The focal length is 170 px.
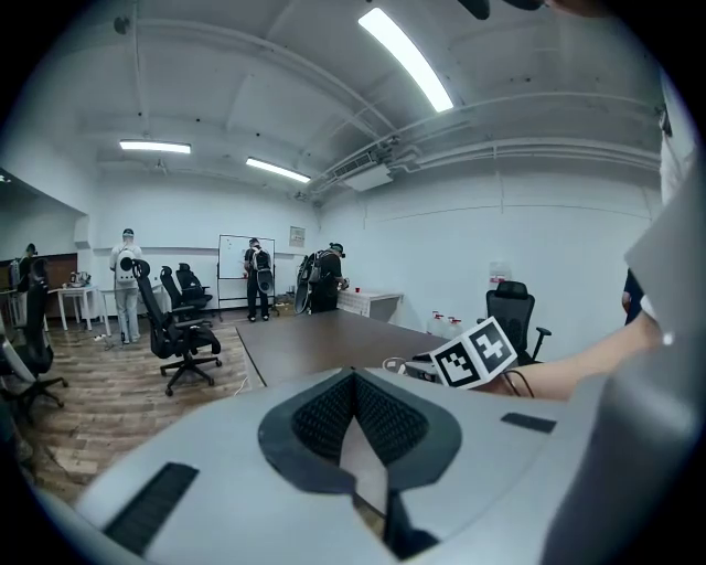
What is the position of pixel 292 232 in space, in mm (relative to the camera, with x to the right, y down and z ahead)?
(-1788, -1582, 4745)

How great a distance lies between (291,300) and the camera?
14.805ft

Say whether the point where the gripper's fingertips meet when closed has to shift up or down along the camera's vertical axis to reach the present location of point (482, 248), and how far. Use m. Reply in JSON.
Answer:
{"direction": "up", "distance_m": 0.598}

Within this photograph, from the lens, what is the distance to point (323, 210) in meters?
5.075

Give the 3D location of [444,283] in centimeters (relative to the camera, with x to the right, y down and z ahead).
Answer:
(154.4, -2.7, 259.9)

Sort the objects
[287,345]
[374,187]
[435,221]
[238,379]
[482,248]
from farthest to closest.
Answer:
[374,187] → [435,221] → [482,248] → [238,379] → [287,345]

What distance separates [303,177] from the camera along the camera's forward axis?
119.14 inches

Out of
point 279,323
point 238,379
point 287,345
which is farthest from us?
point 238,379

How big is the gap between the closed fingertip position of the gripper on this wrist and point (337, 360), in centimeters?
65.1

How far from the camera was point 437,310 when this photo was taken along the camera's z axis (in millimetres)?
2701

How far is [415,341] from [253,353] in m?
0.866

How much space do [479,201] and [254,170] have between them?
4.822 metres

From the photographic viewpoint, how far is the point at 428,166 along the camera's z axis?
2.212 m

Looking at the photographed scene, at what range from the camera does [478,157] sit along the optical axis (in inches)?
66.68

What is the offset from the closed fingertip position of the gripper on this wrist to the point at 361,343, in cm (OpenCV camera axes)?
(4.1, 27.1, 77.3)

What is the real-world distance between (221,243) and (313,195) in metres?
2.920

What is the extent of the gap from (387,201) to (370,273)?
1650 millimetres

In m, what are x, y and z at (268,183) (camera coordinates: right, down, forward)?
(-2.152, -2.605, 3.648)

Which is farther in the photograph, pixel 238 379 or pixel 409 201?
pixel 409 201

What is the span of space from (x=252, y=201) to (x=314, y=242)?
7.411ft

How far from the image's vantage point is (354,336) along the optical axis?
99.3cm

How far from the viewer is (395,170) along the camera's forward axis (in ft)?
9.589

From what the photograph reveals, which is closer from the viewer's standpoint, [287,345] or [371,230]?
[287,345]

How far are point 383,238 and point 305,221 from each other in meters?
2.809

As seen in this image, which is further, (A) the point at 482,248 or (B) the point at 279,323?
(A) the point at 482,248

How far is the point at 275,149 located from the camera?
8.908 ft

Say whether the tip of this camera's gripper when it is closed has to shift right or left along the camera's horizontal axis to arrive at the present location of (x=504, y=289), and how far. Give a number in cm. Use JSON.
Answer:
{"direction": "right", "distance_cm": 166.0}
